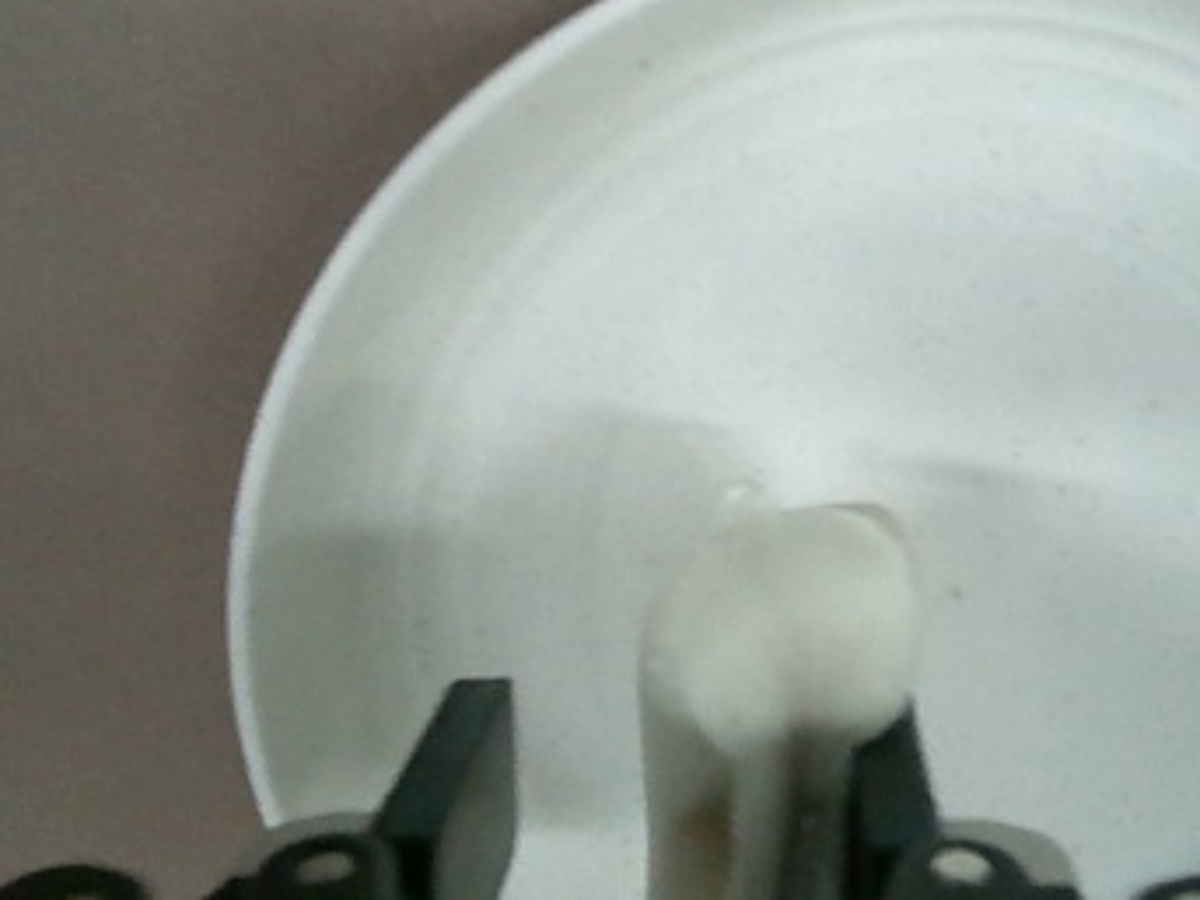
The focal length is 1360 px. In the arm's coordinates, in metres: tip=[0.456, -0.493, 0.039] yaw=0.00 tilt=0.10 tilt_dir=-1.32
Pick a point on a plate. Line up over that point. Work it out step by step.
Plate: at (1072, 232)
Going straight down, the gripper lands at: (674, 811)
Error right in the picture ≈ 0.056 m
Error up in the picture ≈ 0.064 m
Picture right, in the arm's axes = (cos(yaw), sin(yaw)) = (cos(0.00), sin(0.00)) = (1.000, 0.000)
Picture up, in the arm's axes = (-sin(yaw), cos(yaw)) = (0.000, 1.000)
Move = error right × picture right + error up × picture up = 0.056 × (1.000, 0.000) + 0.064 × (0.000, 1.000) = (0.056, 0.064) m
Goal = tip + move = (0.456, -0.493) + (0.056, 0.064) = (0.512, -0.429) m
Length of the move = √(0.056² + 0.064²) = 0.085 m
Lined up before the move (within 0.02 m)? 0.085 ≥ 0.02, so no
